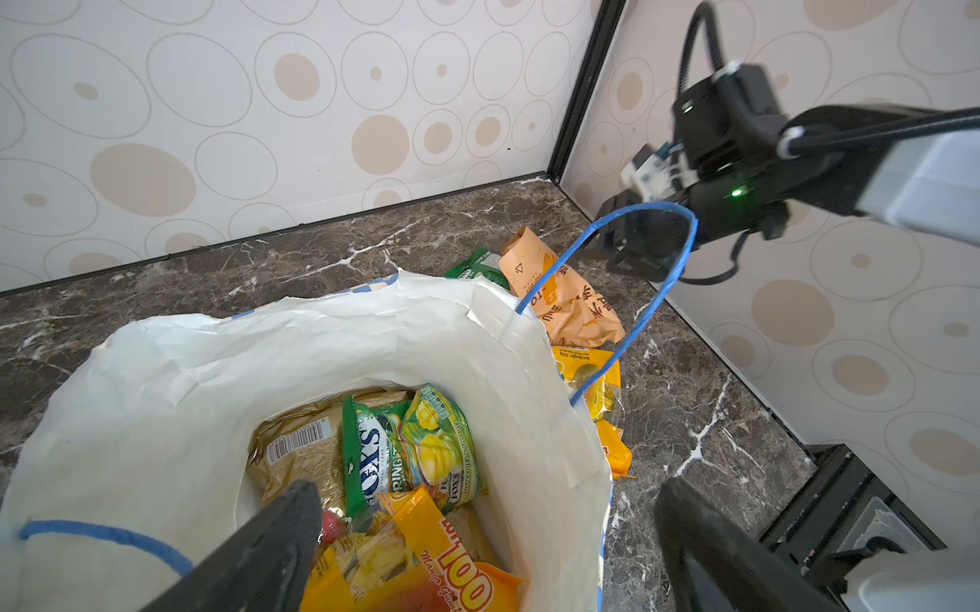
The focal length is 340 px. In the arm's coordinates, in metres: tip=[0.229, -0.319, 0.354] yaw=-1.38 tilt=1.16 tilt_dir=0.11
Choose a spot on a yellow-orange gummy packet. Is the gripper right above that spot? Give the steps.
Yellow-orange gummy packet: at (456, 572)
Spot straight below the gripper: (427, 571)
Gap right in the picture ≈ 0.023 m
Gap up in the picture ≈ -0.001 m
Picture right, in the arm's axes = (cos(yaw), sin(yaw)) = (cos(-1.38), sin(-1.38)) = (0.190, -0.982)
Picture up, in the arm's axes = (-sin(yaw), cos(yaw)) = (0.982, 0.190)
Move = gap right × picture right + gap up × picture up = 0.023 × (0.190, -0.982) + (-0.001) × (0.982, 0.190) = (0.003, -0.023) m
New position = tip + move = (0.229, -0.319) + (0.003, -0.023) = (0.232, -0.342) m
Distance to move = √(0.003² + (-0.023)²) = 0.023 m
Lined up (within 0.02 m)? 0.023 ≥ 0.02, so no
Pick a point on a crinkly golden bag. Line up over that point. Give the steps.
Crinkly golden bag: at (296, 450)
Spot straight below the gripper: (427, 571)
Gap right in the picture ≈ -0.133 m
Gap up in the picture ≈ 0.091 m
Picture right, in the arm's axes = (cos(yaw), sin(yaw)) = (cos(-1.38), sin(-1.38)) = (0.190, -0.982)
Picture up, in the arm's axes = (-sin(yaw), cos(yaw)) = (0.982, 0.190)
Move = gap right × picture right + gap up × picture up = -0.133 × (0.190, -0.982) + 0.091 × (0.982, 0.190) = (0.064, 0.148) m
New position = tip + move = (0.229, -0.319) + (0.064, 0.148) = (0.293, -0.171) m
Distance to move = √(0.064² + 0.148²) = 0.161 m
Lined up already (within 0.02 m)? 0.161 ≥ 0.02, so no
